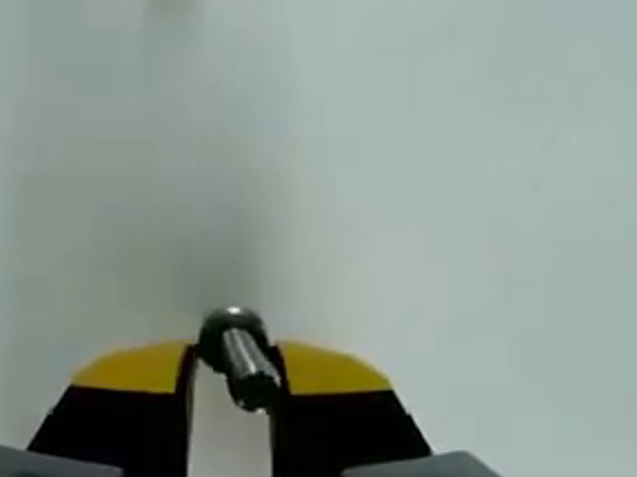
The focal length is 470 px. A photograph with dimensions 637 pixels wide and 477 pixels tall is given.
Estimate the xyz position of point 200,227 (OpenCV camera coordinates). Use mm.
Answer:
(-35, -3, 140)

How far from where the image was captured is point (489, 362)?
16.7 centimetres

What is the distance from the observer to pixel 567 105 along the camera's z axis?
0.602 feet

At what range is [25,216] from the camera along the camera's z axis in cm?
12.5

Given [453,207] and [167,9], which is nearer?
[167,9]

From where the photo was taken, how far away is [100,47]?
0.13m

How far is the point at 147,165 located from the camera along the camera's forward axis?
0.14m

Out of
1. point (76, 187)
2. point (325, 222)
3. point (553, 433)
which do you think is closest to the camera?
point (76, 187)

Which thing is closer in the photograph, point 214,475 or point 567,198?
point 214,475

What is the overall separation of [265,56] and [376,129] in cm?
4.5

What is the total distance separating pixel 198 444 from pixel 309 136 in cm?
10.6

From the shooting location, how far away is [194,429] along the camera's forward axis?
13.8cm

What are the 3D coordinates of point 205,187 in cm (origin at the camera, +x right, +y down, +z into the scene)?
(-3.5, -1.5, 14.1)

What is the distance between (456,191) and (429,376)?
0.213 ft

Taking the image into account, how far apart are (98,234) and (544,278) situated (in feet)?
0.54

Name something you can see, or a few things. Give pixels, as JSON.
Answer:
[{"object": "small upright bolt", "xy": [240, 360]}]

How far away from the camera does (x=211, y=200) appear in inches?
5.56

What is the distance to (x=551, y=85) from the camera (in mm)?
181
